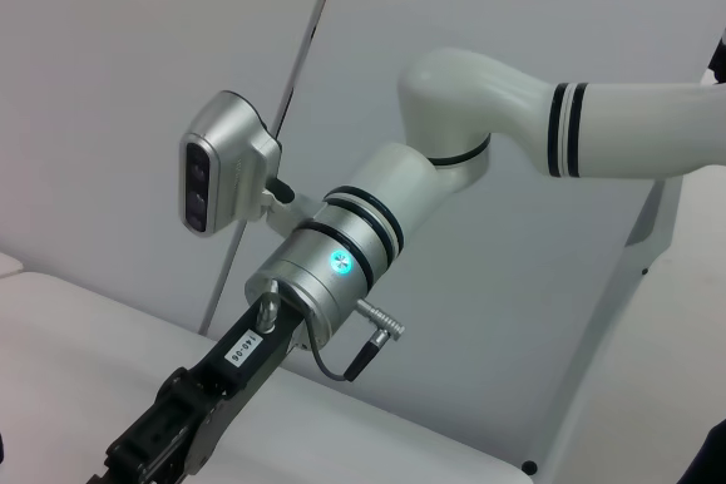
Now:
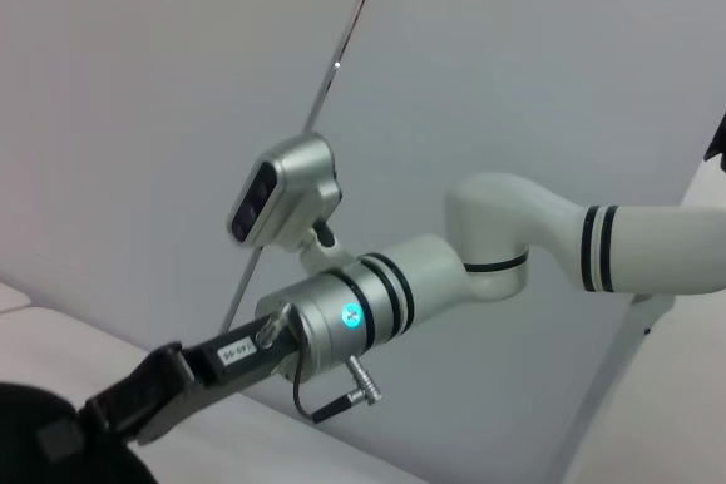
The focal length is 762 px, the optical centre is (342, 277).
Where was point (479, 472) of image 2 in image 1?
[480, 417]
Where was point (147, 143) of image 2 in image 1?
[130, 101]
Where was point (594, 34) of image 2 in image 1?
out of view
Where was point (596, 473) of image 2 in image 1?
[597, 412]
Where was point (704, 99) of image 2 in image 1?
[697, 31]
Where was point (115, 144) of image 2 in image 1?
[98, 104]
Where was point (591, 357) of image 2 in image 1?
[588, 299]
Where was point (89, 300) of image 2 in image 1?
[82, 263]
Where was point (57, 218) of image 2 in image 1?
[44, 182]
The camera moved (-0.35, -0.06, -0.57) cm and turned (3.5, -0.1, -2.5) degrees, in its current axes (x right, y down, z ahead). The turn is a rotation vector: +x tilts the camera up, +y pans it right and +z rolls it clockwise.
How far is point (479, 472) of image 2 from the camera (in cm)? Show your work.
Same point in image 1: (480, 417)
Lens distortion: small
Corrected for the turn = (480, 417) rotated by (-3.5, 0.1, 2.5) degrees = (476, 472)
Shift in x = 476 − 479 = -3 px, too small to triangulate
Depth by eye ≈ 79.0 cm
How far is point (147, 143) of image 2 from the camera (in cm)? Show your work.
Same point in image 1: (130, 101)
Lens distortion: small
Corrected for the turn = (130, 101) rotated by (-3.5, 0.1, 2.5) degrees = (141, 141)
Shift in x = 141 − 147 = -6 px, too small to triangulate
Depth by eye ≈ 79.4 cm
